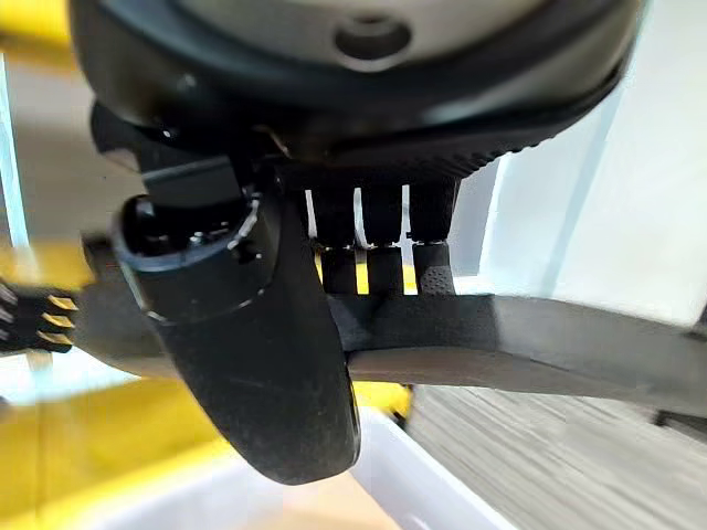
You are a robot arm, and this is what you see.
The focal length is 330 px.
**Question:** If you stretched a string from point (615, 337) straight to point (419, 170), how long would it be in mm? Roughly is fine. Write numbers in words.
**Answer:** seventy-five millimetres

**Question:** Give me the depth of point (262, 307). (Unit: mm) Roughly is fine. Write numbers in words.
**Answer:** sixty-seven millimetres

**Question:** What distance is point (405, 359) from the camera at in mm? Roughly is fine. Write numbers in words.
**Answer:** ninety-nine millimetres

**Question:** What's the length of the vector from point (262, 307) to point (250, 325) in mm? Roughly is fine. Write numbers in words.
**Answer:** five millimetres

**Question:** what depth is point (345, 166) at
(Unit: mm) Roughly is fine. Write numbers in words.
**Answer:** seventy-four millimetres

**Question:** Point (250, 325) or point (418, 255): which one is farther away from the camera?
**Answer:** point (418, 255)

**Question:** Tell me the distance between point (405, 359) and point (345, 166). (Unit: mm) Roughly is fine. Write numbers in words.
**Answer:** fifty-eight millimetres

